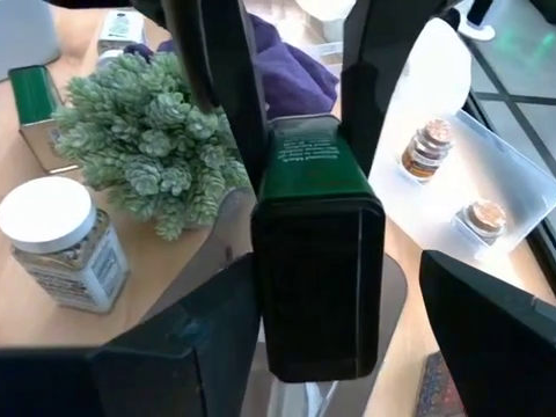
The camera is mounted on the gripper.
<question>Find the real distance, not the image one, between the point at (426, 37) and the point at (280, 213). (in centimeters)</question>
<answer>50.9</answer>
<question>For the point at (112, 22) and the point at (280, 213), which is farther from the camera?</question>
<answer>point at (112, 22)</answer>
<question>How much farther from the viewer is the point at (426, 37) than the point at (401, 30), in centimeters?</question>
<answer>38.7</answer>
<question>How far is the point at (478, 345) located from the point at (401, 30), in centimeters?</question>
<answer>8.5</answer>
